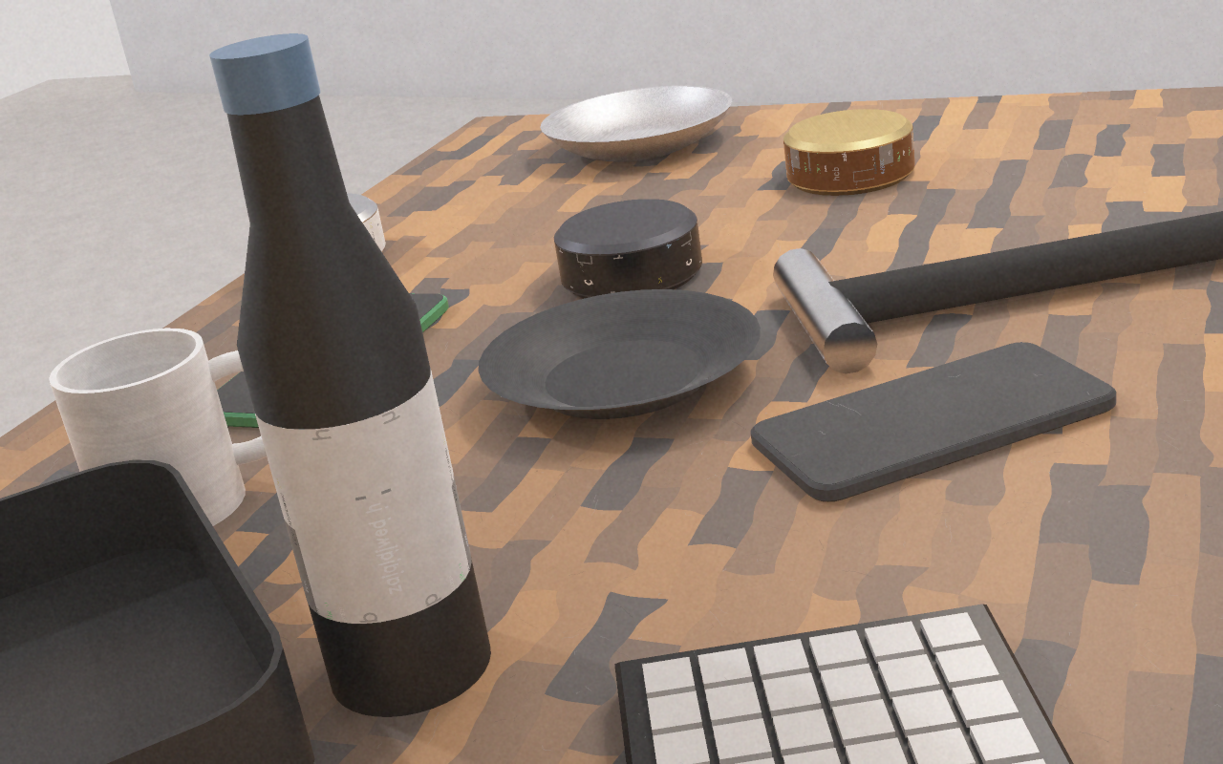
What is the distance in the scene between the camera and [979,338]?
2.366 feet

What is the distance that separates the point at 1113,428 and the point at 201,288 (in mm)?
3273

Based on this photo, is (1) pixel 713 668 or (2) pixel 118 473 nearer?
(1) pixel 713 668

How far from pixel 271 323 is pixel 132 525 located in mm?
223

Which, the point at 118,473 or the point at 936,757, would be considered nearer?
the point at 936,757

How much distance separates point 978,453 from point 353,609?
0.277m

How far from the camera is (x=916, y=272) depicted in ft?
2.443

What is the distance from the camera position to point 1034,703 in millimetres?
448

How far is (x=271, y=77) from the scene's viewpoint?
16.97 inches

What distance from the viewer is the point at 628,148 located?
1043 millimetres

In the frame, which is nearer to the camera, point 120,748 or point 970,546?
point 120,748

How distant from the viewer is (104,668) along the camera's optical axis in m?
0.560

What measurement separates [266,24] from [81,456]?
5.126 meters

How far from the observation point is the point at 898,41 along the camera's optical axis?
414.7 cm

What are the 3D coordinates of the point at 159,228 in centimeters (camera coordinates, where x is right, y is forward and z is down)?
(-130.0, 417.2, -44.0)

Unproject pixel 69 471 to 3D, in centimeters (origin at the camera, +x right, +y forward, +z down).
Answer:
(-27.4, 73.3, 4.5)

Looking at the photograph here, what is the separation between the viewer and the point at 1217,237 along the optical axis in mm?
749
